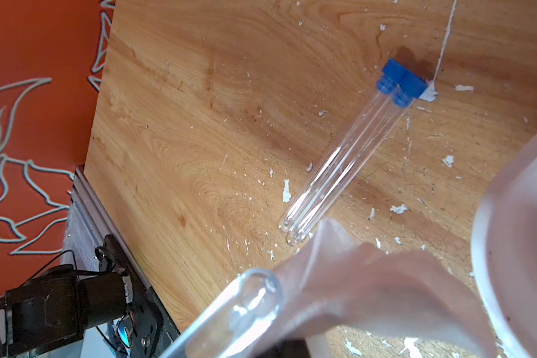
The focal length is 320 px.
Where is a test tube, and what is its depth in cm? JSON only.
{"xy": [399, 86], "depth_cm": 21.2}
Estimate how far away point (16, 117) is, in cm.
58.0
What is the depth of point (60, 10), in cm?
56.3
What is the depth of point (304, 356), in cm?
7.7
